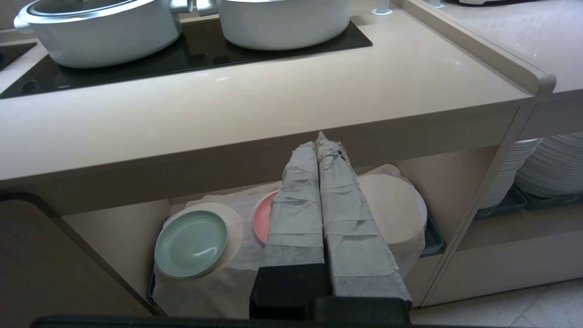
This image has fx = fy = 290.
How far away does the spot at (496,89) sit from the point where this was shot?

46.5 cm

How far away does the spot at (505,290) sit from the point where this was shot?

107.4 cm

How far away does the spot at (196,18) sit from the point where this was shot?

83.9 cm

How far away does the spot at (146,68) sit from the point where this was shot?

64.4 cm

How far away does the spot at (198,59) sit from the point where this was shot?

64.7 cm

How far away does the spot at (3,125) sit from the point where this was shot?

51.2 cm

